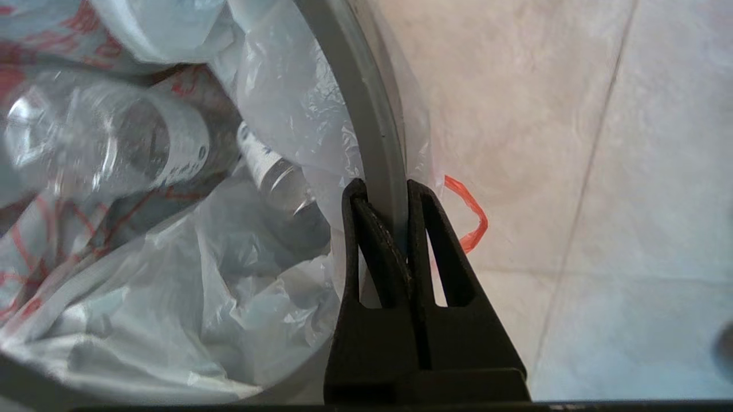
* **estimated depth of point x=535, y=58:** 0.337 m
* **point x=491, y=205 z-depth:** 0.404 m
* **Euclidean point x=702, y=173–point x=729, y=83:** 0.089 m
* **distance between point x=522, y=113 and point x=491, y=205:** 0.102 m
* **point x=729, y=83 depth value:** 0.335 m
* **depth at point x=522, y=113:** 0.360 m
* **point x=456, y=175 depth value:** 0.394 m
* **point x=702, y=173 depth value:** 0.372 m
